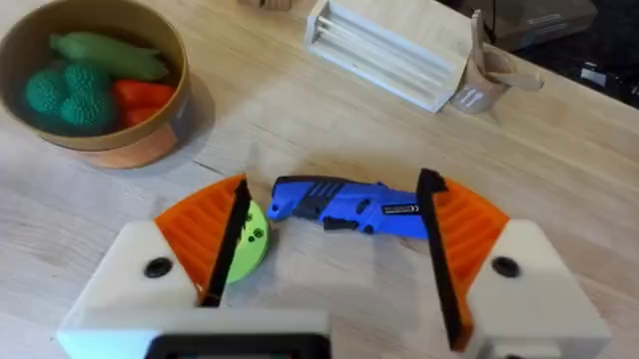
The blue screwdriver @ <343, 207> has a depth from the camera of 14.0 in.
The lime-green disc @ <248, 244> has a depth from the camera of 13.6 in.
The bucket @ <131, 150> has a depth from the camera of 12.2 in.
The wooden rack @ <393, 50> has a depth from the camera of 17.2 in.
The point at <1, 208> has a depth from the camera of 13.3 in.
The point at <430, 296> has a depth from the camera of 14.9 in.
